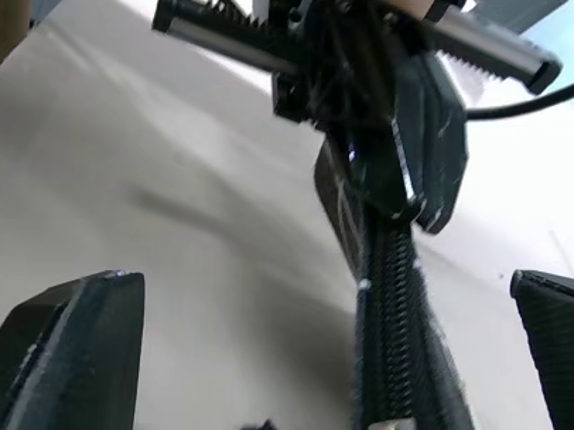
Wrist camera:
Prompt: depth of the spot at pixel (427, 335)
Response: 9.9 cm

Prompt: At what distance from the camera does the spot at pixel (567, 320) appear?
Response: 8.6 cm

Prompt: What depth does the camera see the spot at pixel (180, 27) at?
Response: 15.1 cm

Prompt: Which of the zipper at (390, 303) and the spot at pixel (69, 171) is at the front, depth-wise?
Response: the zipper at (390, 303)

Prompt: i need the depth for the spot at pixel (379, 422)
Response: 8.6 cm

